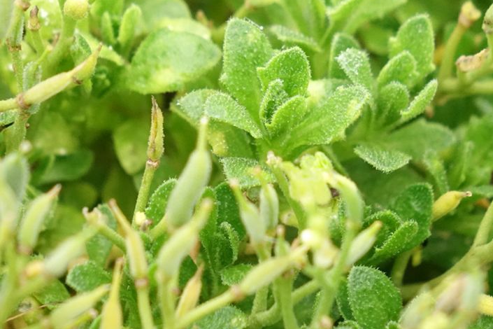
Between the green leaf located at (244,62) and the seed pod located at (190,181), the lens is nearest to the seed pod.
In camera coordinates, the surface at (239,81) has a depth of 17.0cm.
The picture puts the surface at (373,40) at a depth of 19.9cm.
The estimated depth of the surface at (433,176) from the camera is 17.6cm.
